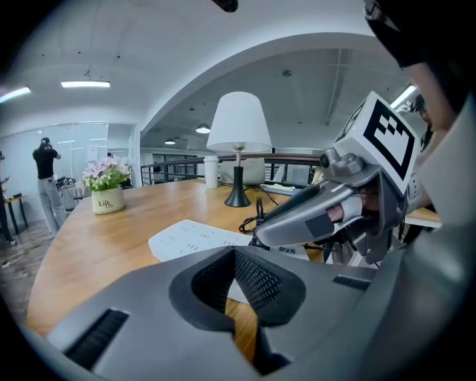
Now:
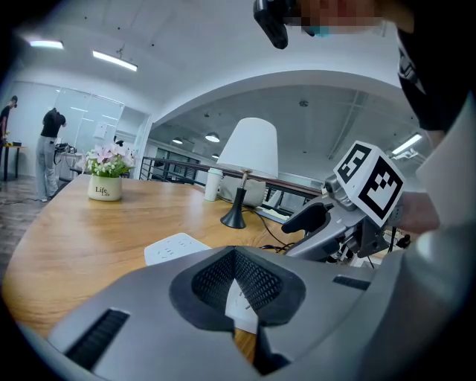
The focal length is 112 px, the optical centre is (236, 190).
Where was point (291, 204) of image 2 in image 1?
[297, 177]
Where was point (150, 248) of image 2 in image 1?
[154, 238]
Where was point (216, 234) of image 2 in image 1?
[221, 215]
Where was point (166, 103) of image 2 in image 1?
[148, 108]
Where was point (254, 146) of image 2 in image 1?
[239, 119]
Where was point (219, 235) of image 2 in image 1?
[225, 216]
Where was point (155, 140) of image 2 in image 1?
[147, 147]
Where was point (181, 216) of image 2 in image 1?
[185, 207]
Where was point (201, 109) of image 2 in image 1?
[184, 104]
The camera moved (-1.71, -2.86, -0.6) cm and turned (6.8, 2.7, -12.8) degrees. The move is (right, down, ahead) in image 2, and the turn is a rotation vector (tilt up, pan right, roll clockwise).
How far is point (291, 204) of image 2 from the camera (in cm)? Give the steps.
Match in image 1: (297, 177)
Lens distortion: too large to triangulate
Estimated depth ~ 508.5 cm
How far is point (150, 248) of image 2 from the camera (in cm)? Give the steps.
Match in image 1: (154, 238)
Lens distortion: too large to triangulate
Estimated depth ~ 13.6 cm
